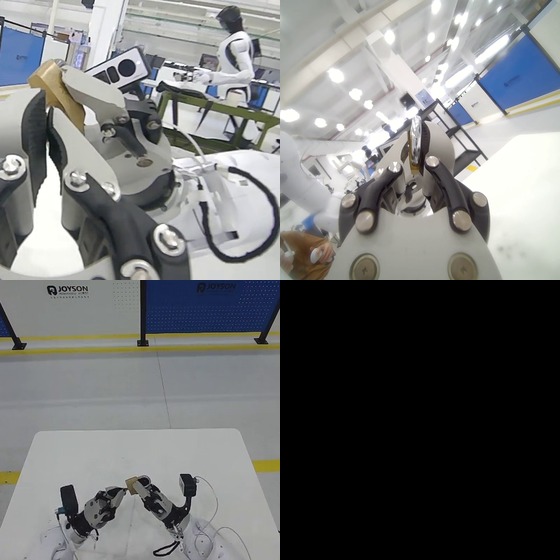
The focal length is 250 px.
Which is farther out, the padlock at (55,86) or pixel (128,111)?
pixel (128,111)
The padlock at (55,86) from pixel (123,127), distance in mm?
around 58 mm
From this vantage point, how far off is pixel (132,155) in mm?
around 195 mm
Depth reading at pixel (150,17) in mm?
around 5825 mm
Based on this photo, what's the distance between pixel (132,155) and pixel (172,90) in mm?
around 1848 mm
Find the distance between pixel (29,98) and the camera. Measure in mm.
around 104 mm
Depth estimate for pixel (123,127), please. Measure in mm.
around 175 mm
